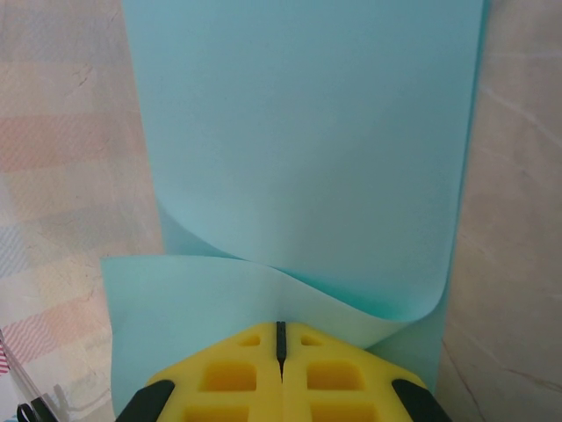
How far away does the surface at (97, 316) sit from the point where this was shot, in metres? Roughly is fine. 0.20 metres
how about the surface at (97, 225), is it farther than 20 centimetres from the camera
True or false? False
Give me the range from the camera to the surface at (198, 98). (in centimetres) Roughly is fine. 9 centimetres
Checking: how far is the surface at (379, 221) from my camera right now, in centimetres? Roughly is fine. 7 centimetres
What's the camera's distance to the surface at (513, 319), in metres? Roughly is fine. 0.06 metres
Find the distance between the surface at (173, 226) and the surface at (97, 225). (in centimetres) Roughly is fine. 7 centimetres
